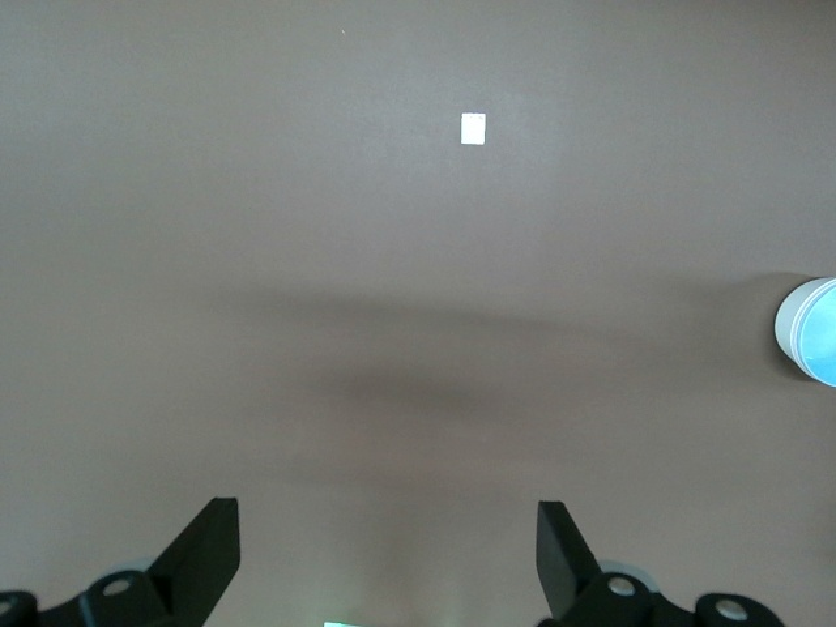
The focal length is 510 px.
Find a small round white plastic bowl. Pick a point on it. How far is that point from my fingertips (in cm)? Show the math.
Where the fingertips would meet: at (390, 510), depth ≈ 16.4 cm
Small round white plastic bowl: at (805, 320), depth ≈ 54.0 cm
Forward = object depth - fingertip depth = 54.0 - 16.4 = 37.6 cm
Right of the fingertips ≈ 42.3 cm
Down from the fingertips ≈ -6.1 cm
Distance = √(forward² + right² + down²) = √(37.6² + 42.3² + (-6.1)²) = 56.9 cm
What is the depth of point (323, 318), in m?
0.590
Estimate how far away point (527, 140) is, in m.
0.540
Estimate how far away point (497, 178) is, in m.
0.550
